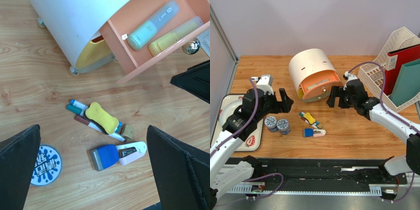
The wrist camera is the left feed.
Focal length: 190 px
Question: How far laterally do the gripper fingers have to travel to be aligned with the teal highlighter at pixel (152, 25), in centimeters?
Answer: right: 7.8 cm

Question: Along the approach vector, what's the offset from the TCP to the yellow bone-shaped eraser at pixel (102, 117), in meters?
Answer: about 0.148 m

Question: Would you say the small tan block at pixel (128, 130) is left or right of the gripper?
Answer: right

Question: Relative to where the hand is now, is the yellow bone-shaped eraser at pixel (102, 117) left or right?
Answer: right

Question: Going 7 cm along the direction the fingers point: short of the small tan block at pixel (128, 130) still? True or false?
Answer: true

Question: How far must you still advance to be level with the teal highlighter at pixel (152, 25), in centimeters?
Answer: about 16.6 cm

